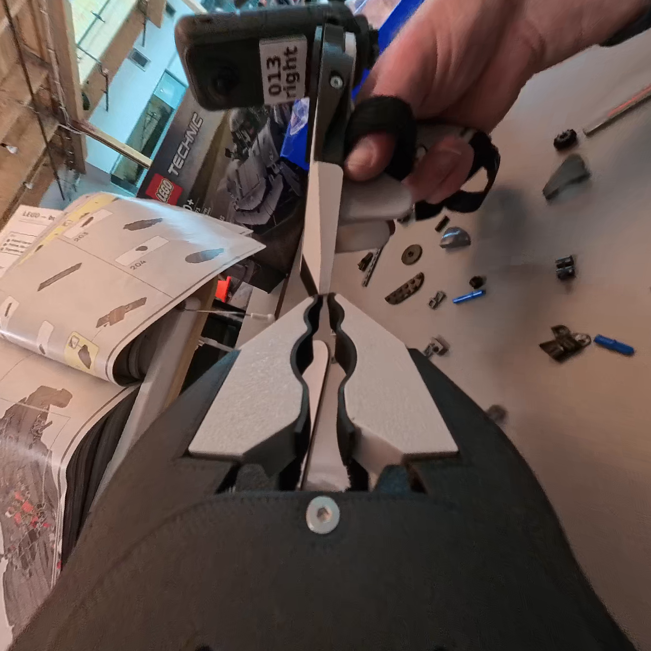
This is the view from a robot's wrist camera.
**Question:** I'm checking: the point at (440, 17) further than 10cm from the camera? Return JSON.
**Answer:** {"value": true}

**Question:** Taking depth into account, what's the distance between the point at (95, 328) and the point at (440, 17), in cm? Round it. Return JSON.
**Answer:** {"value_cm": 31}

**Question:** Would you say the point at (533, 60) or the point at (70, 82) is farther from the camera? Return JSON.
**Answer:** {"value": "point at (70, 82)"}

